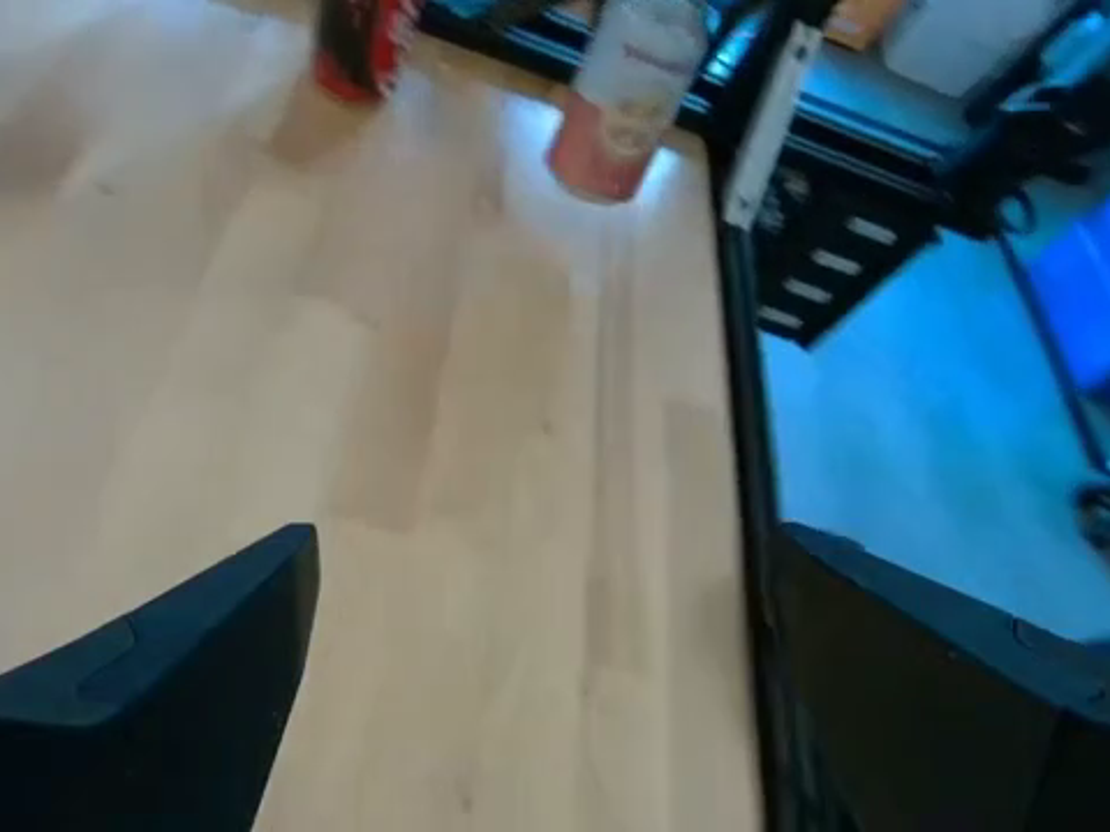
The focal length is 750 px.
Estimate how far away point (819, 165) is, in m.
0.655
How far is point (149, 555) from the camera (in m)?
0.327
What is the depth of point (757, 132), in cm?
58.4
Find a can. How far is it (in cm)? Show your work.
Position in the image: (373, 54)
Edge pixels: (315, 50), (405, 50)
Apparent span = 405 - 315 = 90 px
Physical span ≈ 6.2 cm
Depth = focal length · physical span / apparent span = 750 · 6.2 / 90 = 51.7 cm
